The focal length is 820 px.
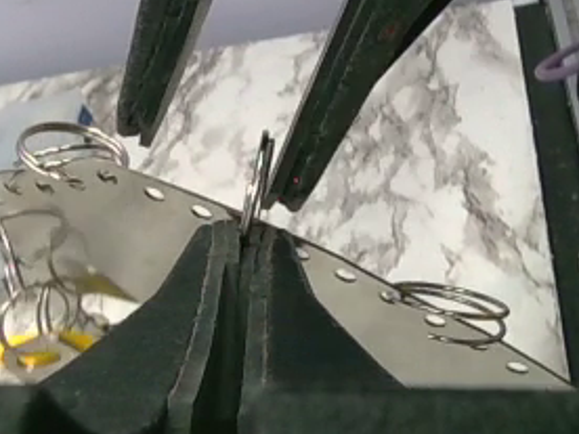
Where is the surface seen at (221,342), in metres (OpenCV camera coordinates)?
(-0.009, 0.016, 0.105)

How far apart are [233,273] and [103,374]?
0.04 meters

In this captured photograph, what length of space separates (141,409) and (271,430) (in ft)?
0.13

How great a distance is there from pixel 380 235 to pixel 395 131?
10.7 centimetres

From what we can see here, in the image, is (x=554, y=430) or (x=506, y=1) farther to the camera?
(x=506, y=1)

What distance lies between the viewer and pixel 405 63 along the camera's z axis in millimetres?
681

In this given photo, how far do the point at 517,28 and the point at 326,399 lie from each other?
0.69 meters

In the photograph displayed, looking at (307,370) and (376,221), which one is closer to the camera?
(307,370)

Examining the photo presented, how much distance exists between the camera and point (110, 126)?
0.74 metres

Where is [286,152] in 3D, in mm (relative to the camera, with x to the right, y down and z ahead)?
(-1, -12, 150)

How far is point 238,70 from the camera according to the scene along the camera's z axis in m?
0.75

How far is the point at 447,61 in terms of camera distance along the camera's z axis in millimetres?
669

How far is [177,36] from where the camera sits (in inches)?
5.58

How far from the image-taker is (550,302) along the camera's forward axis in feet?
1.58

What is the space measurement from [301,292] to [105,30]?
0.76 m

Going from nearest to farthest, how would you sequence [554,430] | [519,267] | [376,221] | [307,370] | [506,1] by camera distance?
[554,430] → [307,370] → [519,267] → [376,221] → [506,1]

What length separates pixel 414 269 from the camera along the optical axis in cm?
52.6

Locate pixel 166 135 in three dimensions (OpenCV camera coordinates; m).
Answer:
(-0.105, -0.071, 0.703)

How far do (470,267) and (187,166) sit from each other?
0.26m

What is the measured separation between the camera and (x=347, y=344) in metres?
0.10

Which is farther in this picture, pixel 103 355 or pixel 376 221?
pixel 376 221

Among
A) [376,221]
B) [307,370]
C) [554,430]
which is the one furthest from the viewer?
[376,221]

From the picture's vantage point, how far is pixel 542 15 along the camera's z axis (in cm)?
67.9
